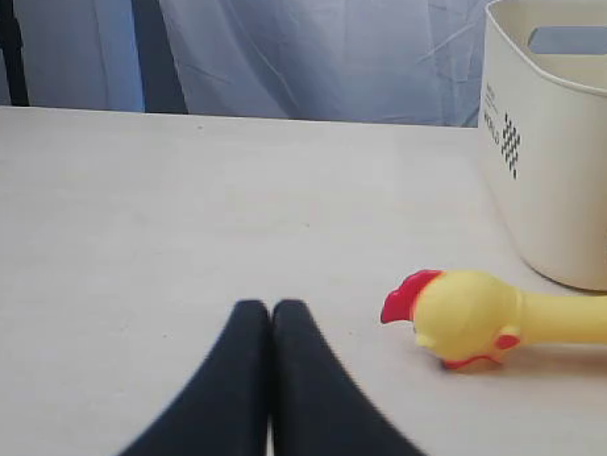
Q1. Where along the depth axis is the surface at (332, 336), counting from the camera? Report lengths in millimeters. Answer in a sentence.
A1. The depth of the surface at (332, 336) is 416 millimeters.

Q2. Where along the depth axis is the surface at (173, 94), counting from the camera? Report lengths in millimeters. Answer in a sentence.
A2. The depth of the surface at (173, 94) is 1029 millimeters.

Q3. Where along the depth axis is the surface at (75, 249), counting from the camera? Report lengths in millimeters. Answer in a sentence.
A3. The depth of the surface at (75, 249) is 489 millimeters.

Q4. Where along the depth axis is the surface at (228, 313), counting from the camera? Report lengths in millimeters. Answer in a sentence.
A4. The depth of the surface at (228, 313) is 431 millimeters.

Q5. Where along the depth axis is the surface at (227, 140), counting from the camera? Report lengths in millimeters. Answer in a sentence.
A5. The depth of the surface at (227, 140) is 656 millimeters.

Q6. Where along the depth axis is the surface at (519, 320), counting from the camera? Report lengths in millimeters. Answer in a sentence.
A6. The depth of the surface at (519, 320) is 369 millimeters.

